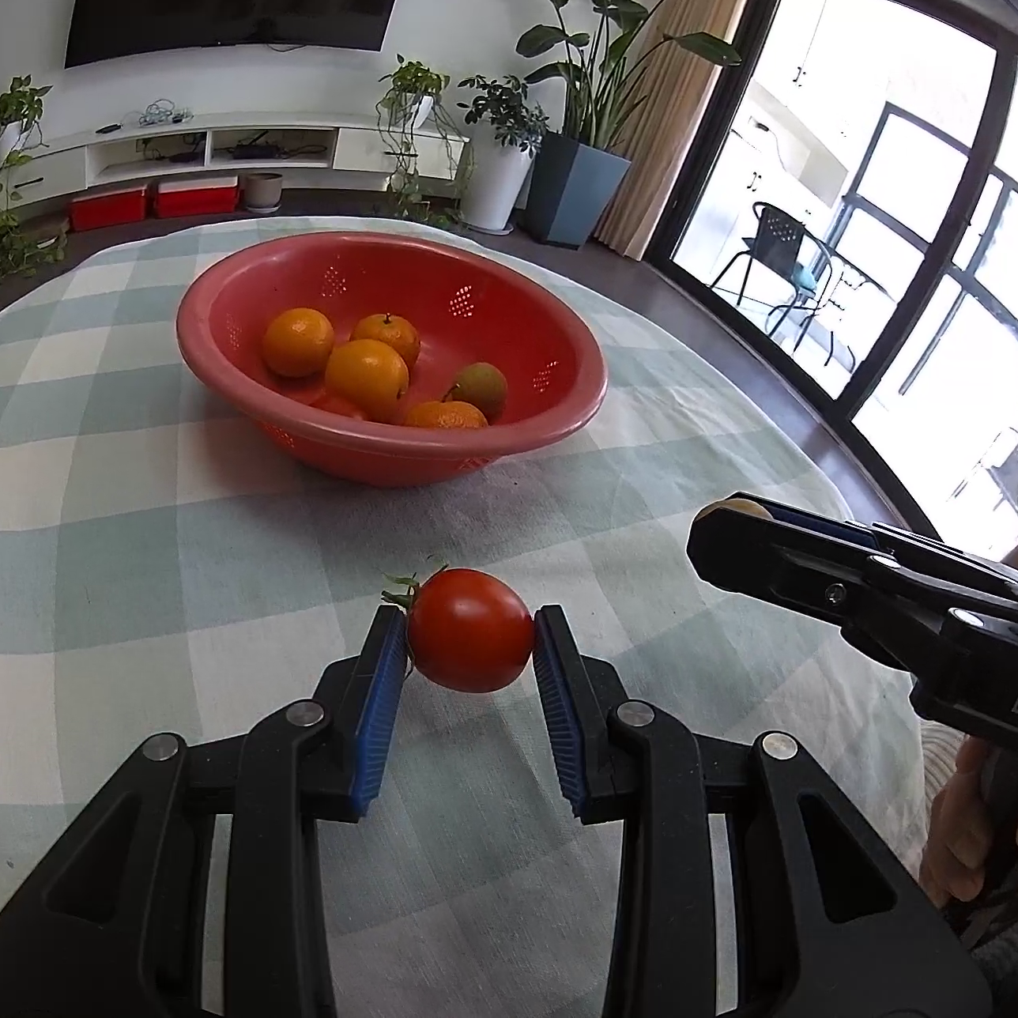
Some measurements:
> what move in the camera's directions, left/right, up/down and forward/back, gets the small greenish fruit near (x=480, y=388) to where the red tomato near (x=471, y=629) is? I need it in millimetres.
5 millimetres to the left, then 83 millimetres down, then 131 millimetres back
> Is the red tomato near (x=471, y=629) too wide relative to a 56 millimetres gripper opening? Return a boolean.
false
